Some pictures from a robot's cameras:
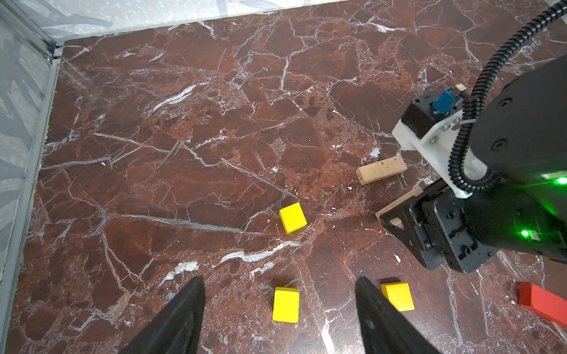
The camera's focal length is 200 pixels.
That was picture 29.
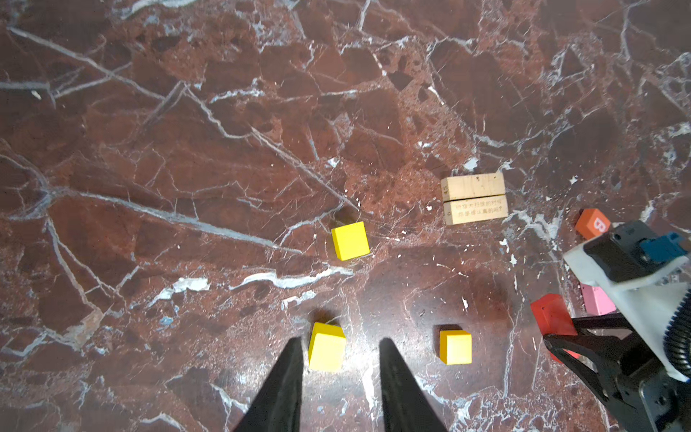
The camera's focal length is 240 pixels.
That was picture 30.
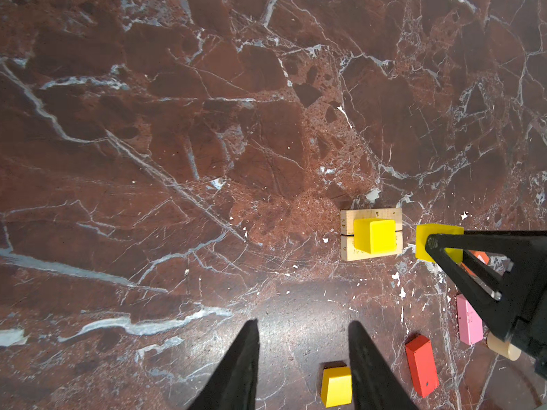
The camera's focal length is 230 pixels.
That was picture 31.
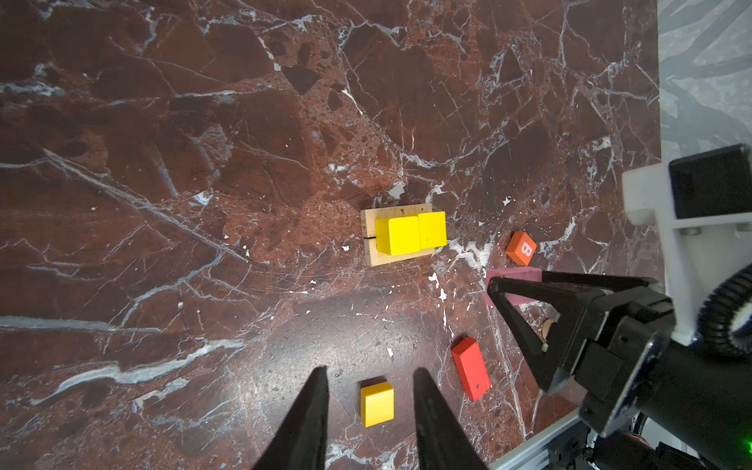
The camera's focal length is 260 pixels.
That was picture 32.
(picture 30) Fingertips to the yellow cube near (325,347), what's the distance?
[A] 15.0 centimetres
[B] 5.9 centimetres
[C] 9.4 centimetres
[A] 15.0 centimetres
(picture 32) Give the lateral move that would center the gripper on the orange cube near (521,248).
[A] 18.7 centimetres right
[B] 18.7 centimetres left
[A] 18.7 centimetres right
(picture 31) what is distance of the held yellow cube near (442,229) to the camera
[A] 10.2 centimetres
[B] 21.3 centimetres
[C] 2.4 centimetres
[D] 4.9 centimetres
[B] 21.3 centimetres
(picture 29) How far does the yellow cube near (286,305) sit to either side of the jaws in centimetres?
0.6 centimetres right
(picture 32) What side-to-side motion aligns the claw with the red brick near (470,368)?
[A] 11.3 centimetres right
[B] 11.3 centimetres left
[A] 11.3 centimetres right
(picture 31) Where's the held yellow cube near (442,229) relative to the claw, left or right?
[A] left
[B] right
[B] right
